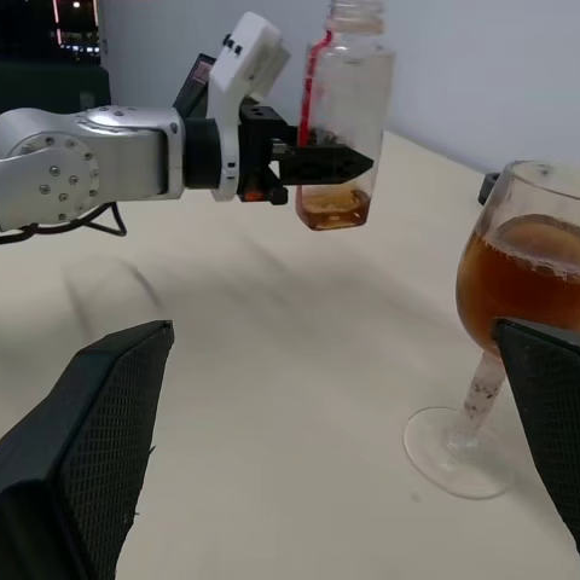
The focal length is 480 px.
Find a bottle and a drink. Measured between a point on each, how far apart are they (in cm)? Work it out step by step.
Bottle: at (349, 65), depth ≈ 29.0 cm
Drink: at (535, 271), depth ≈ 19.3 cm
Gap in the image plane ≈ 14.6 cm
Depth gap = 29.0 - 19.3 = 9.7 cm
Distance = sqrt(gap in the image plane^2 + depth gap^2) = sqrt(14.6^2 + 9.7^2) = 17.5 cm
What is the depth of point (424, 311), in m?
0.375
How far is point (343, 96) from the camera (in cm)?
29.9
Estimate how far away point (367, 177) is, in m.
0.334
